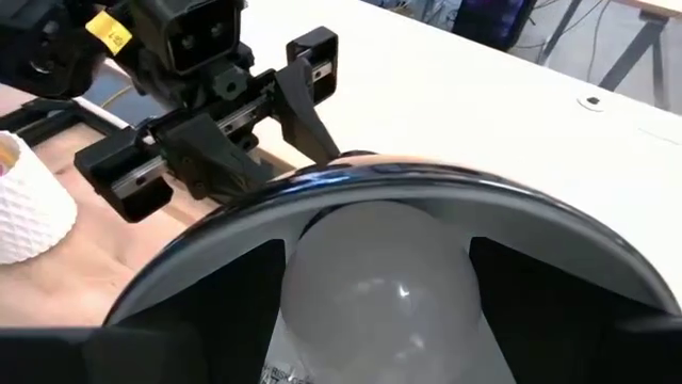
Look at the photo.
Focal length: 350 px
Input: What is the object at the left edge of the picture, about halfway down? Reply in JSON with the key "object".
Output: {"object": "white textured cup or pot"}
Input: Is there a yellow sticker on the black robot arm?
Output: Yes, there is.
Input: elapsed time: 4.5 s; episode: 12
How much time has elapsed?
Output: 4.5 s
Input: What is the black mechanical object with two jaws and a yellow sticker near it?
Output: A robot arm's gripper
Input: What's the length of the vector from the point at (393,15) to the spot at (368,281) (millimeters)? No need to be exact.
Output: 1129 millimetres
